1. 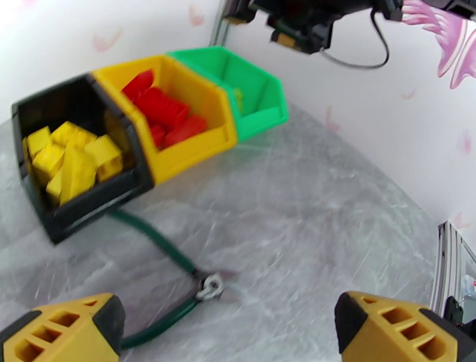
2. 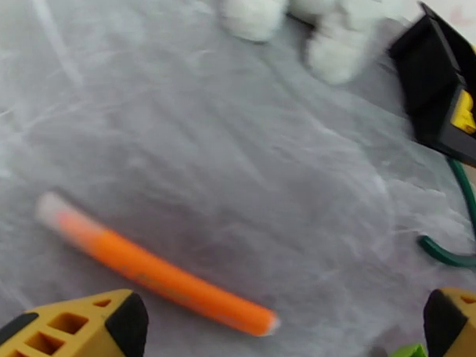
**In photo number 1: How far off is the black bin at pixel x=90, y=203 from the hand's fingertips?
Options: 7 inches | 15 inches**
7 inches

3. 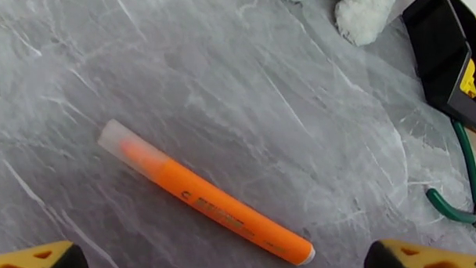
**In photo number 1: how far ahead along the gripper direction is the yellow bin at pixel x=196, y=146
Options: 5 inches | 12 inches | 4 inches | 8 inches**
8 inches

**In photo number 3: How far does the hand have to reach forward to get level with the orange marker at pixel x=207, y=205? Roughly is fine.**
2 inches

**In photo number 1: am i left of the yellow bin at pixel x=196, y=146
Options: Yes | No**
No

